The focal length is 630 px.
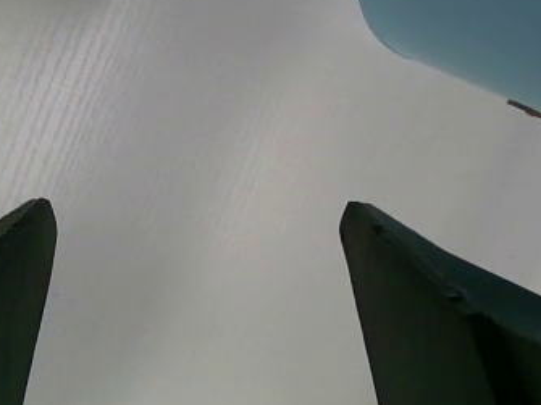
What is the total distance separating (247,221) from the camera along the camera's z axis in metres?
0.332

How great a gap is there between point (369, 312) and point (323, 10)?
0.193 metres

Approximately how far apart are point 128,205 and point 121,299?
5.3 cm

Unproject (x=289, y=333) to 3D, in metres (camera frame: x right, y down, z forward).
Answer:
(0.010, 0.076, 0.383)

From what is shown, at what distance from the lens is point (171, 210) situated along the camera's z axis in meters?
0.309

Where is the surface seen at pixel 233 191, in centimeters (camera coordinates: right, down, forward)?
(-1.9, -0.6, 32.0)

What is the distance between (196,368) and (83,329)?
75 mm

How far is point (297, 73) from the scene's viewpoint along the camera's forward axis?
304 mm

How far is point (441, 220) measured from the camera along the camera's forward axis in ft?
1.294

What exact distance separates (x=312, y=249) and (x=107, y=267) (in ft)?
0.380

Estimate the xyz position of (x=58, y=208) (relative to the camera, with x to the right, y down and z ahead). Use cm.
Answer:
(-9.7, 0.3, 28.2)

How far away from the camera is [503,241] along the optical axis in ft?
1.406

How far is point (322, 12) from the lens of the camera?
0.967 feet

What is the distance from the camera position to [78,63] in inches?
10.07

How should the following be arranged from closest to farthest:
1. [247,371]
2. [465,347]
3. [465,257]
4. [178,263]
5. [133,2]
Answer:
[465,347] < [133,2] < [178,263] < [247,371] < [465,257]

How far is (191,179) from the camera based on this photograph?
306mm

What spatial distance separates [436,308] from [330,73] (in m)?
0.228

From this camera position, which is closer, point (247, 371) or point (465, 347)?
point (465, 347)

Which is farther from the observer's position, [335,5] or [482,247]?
[482,247]

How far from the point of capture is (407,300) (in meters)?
0.113

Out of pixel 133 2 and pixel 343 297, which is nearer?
pixel 133 2

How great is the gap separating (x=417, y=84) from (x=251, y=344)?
6.83 inches

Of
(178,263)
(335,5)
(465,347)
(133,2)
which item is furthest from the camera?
(178,263)
